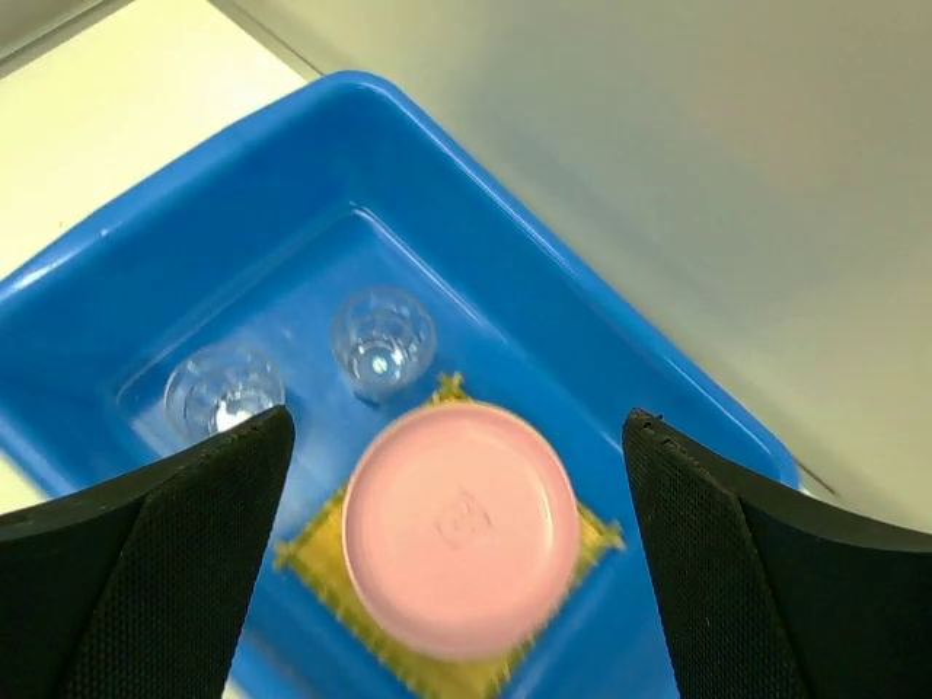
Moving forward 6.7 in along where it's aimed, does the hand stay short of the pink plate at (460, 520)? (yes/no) no
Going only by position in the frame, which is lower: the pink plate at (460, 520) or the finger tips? the pink plate at (460, 520)
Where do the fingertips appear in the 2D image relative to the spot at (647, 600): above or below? above
